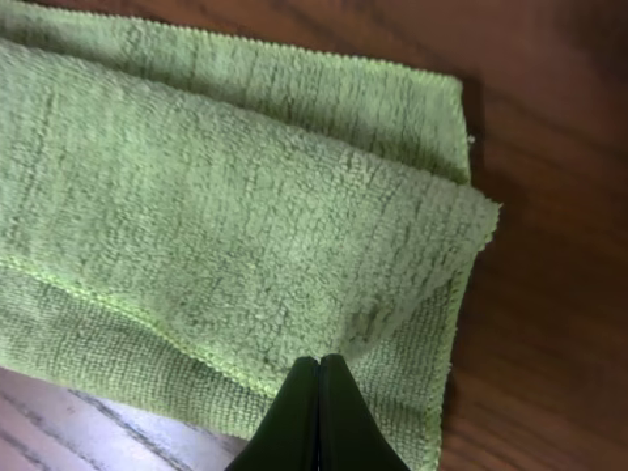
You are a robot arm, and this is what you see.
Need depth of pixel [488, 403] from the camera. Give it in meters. Somewhere near 0.134 m.
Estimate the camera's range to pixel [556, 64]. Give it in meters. Roughly 0.136 m from the viewpoint.
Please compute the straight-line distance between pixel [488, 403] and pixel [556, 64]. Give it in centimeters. I get 11.1 cm.
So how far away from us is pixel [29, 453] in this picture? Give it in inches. Looks like 5.8 in.
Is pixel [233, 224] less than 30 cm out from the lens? yes
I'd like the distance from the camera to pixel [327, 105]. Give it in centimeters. The depth is 14.4 cm.
